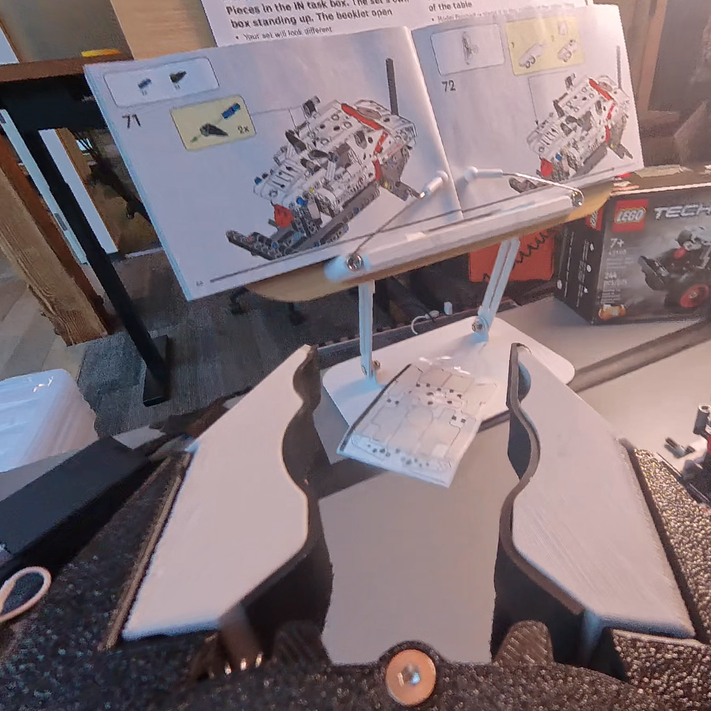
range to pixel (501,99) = 0.331 m
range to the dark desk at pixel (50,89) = 1.318 m
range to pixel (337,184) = 0.300 m
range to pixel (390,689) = 0.048 m
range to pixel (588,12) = 0.349 m
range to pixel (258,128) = 0.289 m
